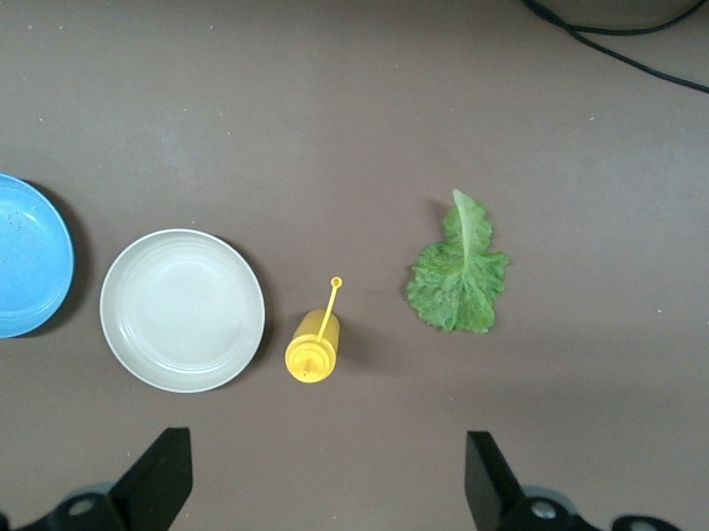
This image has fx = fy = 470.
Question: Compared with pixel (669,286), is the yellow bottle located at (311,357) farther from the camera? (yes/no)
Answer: No

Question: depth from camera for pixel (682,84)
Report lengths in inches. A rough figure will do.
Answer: 21 in

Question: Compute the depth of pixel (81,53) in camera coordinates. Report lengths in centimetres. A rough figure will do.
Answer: 56 cm

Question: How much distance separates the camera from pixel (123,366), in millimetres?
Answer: 595 mm

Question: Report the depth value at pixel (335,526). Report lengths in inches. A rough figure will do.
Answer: 24 in

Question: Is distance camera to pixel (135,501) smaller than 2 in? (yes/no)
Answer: No

